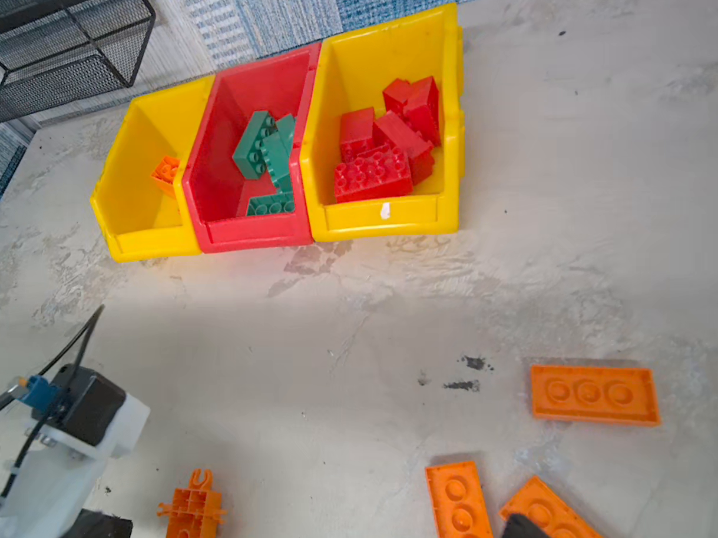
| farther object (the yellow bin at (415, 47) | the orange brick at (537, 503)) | yellow bin |
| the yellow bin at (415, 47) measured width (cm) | 12.4 |
